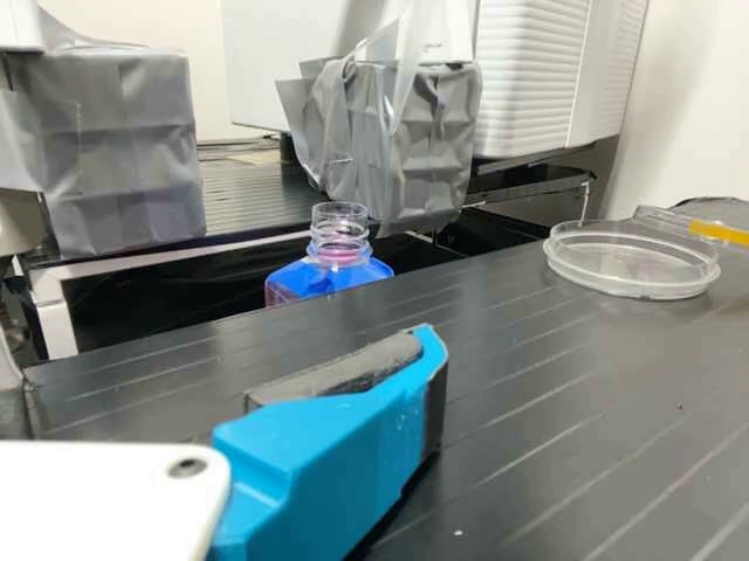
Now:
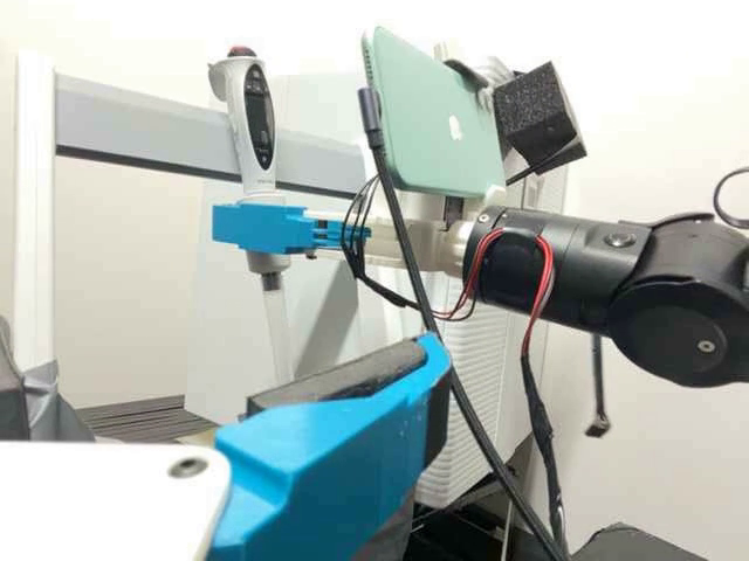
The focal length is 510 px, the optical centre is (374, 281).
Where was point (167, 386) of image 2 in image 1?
[220, 130]
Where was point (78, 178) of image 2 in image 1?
out of view
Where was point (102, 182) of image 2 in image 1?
out of view
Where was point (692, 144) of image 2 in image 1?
out of view
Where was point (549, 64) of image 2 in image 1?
out of view
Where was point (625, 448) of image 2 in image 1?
[732, 135]
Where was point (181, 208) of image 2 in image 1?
out of view
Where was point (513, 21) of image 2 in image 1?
out of view
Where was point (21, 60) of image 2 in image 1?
out of view
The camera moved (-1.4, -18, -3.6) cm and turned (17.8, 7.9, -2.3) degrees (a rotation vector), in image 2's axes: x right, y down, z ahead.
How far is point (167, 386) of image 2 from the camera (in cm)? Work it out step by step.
Same point in image 1: (220, 130)
Lens distortion: small
Corrected for the turn = (220, 130) rotated by (-17.8, -7.9, 2.3) degrees = (151, 282)
Shift in y = 282 − 386 = -104 px
Pixels from centre = 282 − 281 = 1 px
Depth = (focal length × move down − pixels from centre × move ahead) ÷ shift = (510 × (-18) − 1 × (-3.6)) ÷ (-104) = (-9180 − (-3.6)) ÷ (-104) = -9176.4 ÷ (-104) = 88.2 cm
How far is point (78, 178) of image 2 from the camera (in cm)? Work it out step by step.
Same point in image 1: out of view, so can't triangulate
Depth ≈ 77.7 cm
